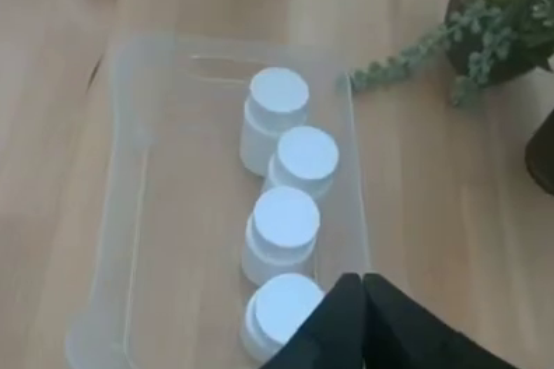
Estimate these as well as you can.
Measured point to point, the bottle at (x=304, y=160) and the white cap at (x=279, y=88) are 5.1cm apart.
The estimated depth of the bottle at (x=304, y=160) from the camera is 24.7cm.
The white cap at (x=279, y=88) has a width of 3.5cm.
